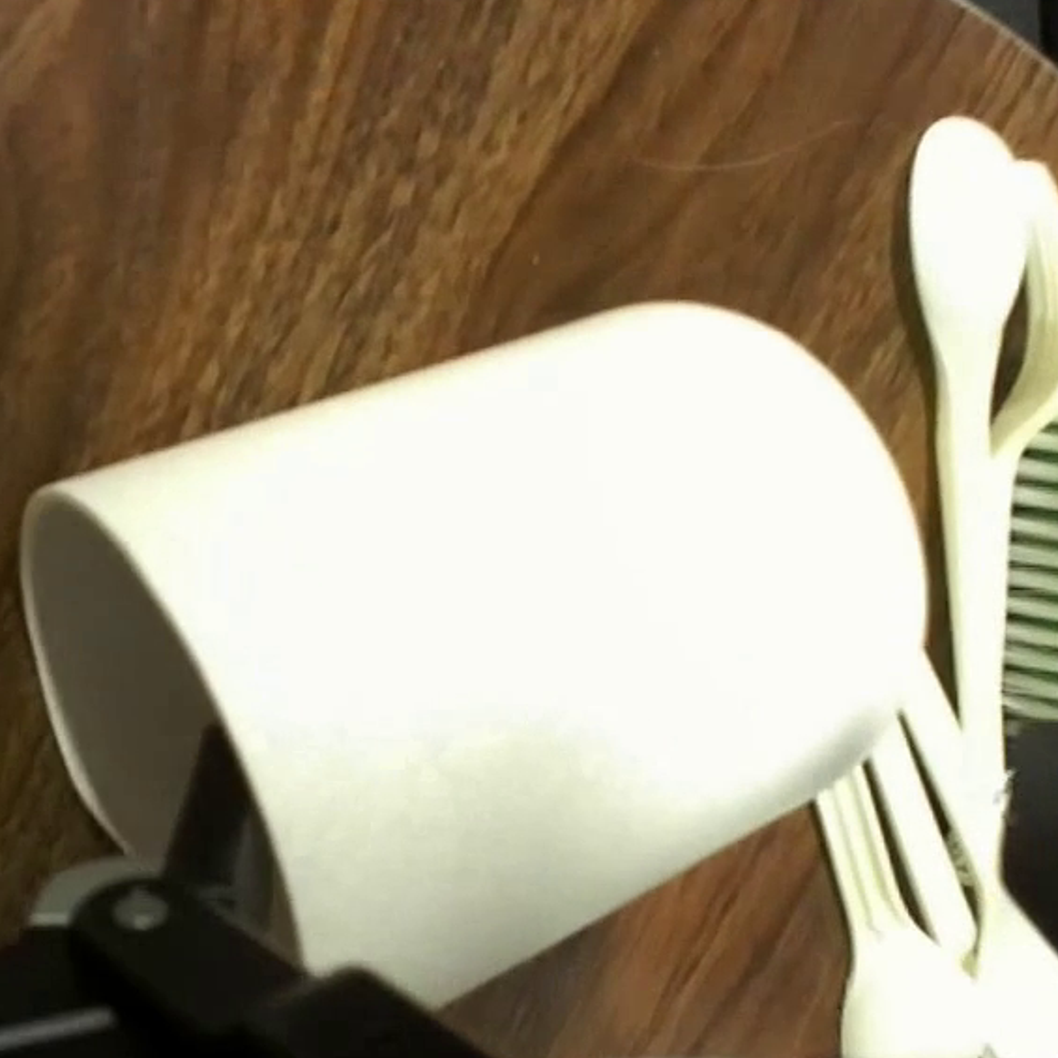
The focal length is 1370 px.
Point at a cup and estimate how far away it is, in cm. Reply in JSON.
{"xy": [523, 588], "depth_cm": 15.1}
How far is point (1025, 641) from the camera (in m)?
0.32
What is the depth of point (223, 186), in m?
0.20
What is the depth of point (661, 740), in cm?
15.8
